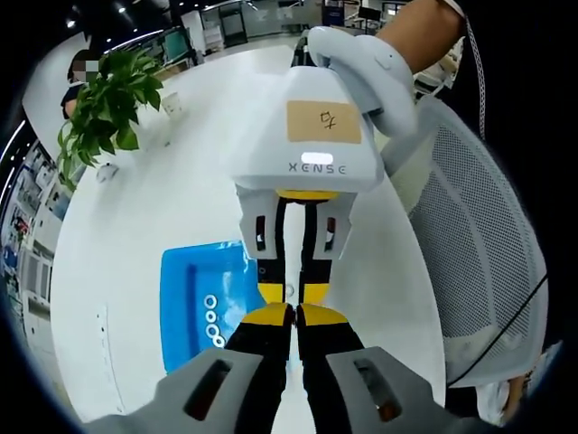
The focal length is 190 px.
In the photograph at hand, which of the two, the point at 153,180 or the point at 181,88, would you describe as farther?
the point at 181,88

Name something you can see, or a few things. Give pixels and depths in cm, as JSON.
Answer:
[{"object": "tan sticker", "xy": [324, 120], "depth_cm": 5.6}]

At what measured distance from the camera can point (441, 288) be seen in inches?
9.22

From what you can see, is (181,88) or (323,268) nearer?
(323,268)

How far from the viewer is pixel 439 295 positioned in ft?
0.774

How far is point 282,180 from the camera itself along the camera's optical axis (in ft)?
0.205

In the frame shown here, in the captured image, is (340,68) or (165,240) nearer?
(340,68)

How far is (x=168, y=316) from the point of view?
17.1 cm

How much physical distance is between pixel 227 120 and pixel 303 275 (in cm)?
44.5

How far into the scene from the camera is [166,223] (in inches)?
11.30

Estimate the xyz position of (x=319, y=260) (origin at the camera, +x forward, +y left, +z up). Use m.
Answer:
(0.147, -0.021, -0.034)

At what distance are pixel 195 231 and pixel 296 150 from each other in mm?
271

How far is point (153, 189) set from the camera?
334mm

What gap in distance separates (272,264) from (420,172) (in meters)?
0.303

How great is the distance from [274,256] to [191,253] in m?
0.129

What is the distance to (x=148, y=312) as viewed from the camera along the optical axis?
21.0cm

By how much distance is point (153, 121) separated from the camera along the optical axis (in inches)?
20.74

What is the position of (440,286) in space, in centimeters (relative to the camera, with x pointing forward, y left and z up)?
(23.7, -25.1, -11.7)
